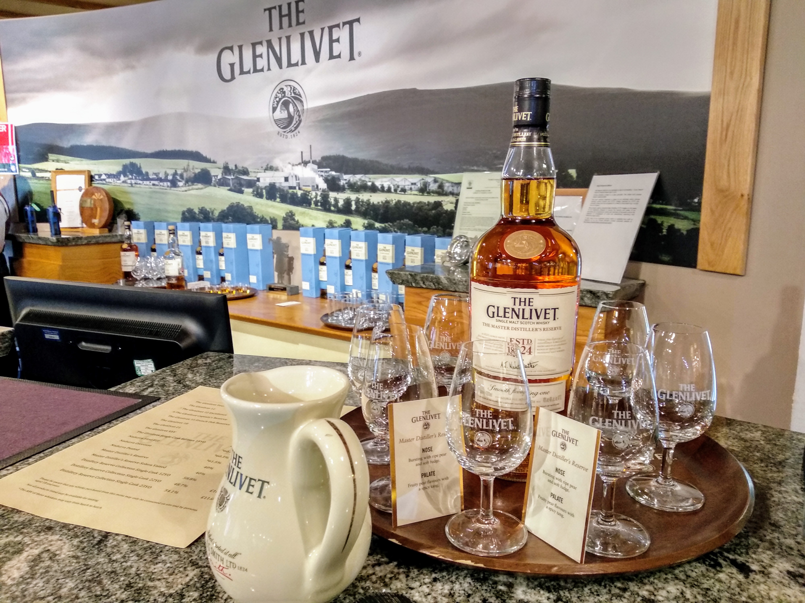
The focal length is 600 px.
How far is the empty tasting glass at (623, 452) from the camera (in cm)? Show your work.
Endpoints: (612, 340), (612, 557)
True span ~ 14.9 cm
Span in the image = 557 - 340 = 217 px
Distance = focal length * true span / span in the image = 600 * 14.9 / 217 = 41.2 cm
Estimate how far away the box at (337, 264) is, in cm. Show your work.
Endpoints: (338, 227), (338, 292)
True span ~ 28.1 cm
Span in the image = 292 - 227 = 65 px
Distance = focal length * true span / span in the image = 600 * 28.1 / 65 = 259.4 cm
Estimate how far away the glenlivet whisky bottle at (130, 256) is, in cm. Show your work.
Endpoints: (129, 222), (129, 281)
True span ~ 30.8 cm
Span in the image = 281 - 222 = 59 px
Distance = focal length * true span / span in the image = 600 * 30.8 / 59 = 313.2 cm
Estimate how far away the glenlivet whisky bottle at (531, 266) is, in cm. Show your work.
Endpoints: (548, 78), (527, 381)
True span ~ 25.9 cm
Span in the image = sqrt((548 - 527)**2 + (381 - 78)**2) = 304 px
Distance = focal length * true span / span in the image = 600 * 25.9 / 304 = 51.1 cm
